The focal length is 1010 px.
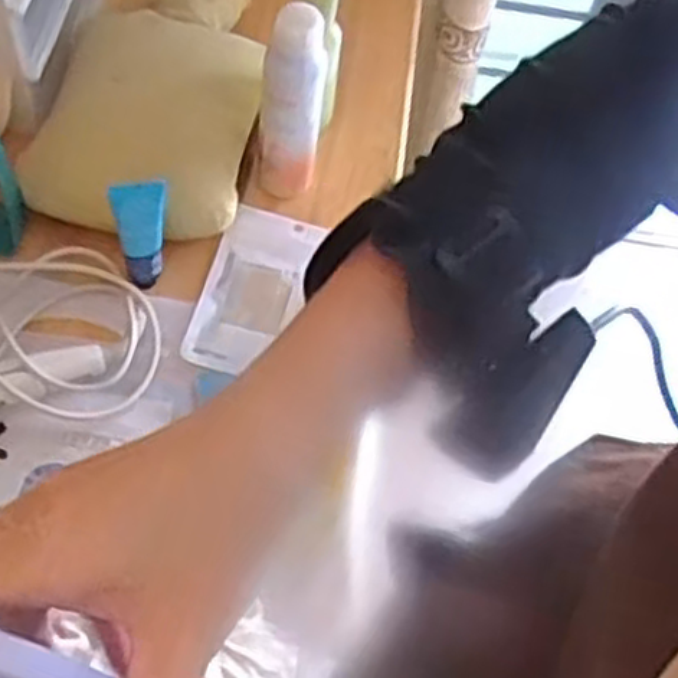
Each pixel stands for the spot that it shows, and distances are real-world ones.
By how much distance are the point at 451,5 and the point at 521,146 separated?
0.78 metres

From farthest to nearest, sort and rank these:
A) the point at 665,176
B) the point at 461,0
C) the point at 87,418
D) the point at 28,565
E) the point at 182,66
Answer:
the point at 461,0 > the point at 182,66 > the point at 87,418 > the point at 665,176 > the point at 28,565

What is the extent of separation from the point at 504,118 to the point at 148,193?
1.101 feet

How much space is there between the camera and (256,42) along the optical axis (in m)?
0.79

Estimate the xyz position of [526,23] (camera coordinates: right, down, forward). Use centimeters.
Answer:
(25.9, -43.7, 139.0)

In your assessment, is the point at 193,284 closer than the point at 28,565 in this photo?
No

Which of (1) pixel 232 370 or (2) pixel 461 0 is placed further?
(2) pixel 461 0

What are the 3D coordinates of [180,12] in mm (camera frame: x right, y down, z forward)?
(-128, -265, 802)

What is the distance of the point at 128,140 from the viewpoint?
725mm

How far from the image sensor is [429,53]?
3.769 feet

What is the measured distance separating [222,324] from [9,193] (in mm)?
178

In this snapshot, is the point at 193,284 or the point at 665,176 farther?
the point at 193,284

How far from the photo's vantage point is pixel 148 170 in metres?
0.73

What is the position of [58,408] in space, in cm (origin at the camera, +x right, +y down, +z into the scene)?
(-19.2, 4.7, 68.1)

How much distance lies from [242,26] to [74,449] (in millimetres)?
362

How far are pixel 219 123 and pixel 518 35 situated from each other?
78.7cm

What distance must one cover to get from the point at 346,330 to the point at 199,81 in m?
0.52

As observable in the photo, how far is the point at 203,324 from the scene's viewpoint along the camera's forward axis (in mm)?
715

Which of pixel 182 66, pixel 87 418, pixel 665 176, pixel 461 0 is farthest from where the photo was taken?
pixel 461 0

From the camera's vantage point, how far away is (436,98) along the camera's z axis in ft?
3.92

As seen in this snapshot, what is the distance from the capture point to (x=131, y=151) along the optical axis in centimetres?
72.6

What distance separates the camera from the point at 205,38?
78.6 cm

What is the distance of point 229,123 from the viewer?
74.8 centimetres
